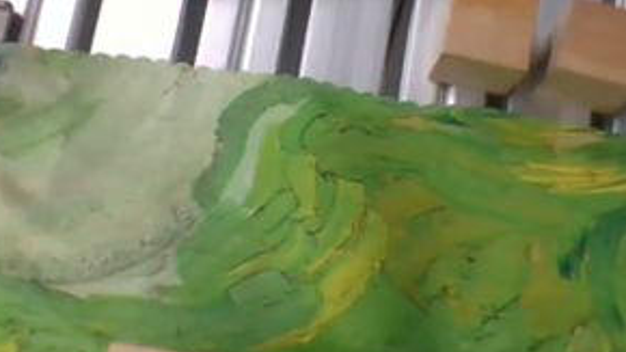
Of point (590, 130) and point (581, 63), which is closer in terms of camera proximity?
point (581, 63)

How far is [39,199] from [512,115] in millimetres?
178

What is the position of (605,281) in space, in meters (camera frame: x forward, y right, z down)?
(0.357, 0.105, 0.038)

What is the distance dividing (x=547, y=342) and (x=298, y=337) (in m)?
0.088

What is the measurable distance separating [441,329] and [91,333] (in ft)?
0.404

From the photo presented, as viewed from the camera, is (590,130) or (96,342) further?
(590,130)

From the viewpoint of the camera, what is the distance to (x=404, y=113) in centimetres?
36.6

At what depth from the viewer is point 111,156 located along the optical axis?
0.355 meters

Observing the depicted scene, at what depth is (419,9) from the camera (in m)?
0.381

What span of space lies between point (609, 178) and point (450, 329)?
0.274ft

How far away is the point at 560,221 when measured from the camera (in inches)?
14.24

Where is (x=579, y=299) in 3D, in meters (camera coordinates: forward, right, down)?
(0.355, 0.096, 0.044)

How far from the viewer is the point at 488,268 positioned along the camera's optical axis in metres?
0.356

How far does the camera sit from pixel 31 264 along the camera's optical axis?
0.346 meters

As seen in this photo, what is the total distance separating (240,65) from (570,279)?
145 millimetres

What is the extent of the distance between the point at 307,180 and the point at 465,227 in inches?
2.37

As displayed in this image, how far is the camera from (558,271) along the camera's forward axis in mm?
357

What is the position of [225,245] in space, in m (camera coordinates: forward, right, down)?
(0.352, -0.032, 0.025)

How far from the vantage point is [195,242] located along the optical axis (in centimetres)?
35.1

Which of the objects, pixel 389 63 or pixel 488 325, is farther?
pixel 389 63

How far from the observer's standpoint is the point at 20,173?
1.153 feet
